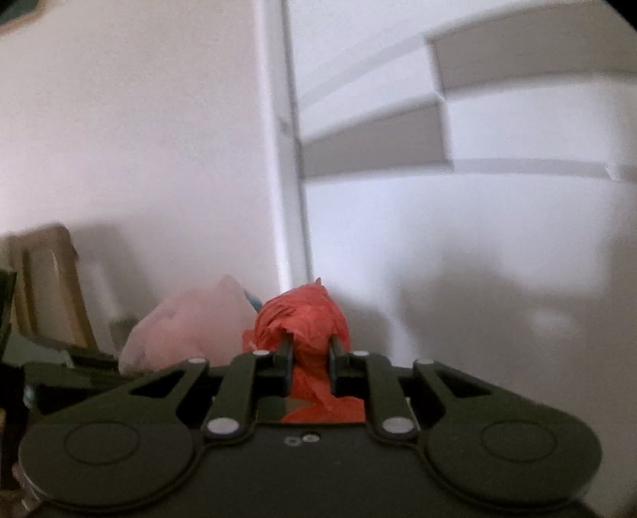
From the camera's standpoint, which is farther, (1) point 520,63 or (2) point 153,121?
(2) point 153,121

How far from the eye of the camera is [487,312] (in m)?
0.353

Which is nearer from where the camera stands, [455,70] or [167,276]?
[455,70]

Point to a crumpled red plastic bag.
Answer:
(306, 318)

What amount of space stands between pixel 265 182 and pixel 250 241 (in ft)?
0.569

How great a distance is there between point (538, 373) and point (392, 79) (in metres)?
0.485

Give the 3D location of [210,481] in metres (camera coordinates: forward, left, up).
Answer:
(0.042, 0.018, -0.035)

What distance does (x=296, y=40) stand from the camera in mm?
613

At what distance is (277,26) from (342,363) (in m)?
0.931

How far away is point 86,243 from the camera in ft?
2.089

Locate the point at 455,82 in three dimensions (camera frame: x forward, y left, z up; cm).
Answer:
(30.7, -19.5, 26.7)

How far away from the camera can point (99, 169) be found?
0.610 m

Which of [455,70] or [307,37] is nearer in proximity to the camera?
[455,70]

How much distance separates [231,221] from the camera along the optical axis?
31.31 inches

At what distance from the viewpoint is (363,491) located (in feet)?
0.135

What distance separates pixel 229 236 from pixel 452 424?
31.69 inches

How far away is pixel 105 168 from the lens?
2.025 ft

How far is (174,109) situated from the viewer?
659mm
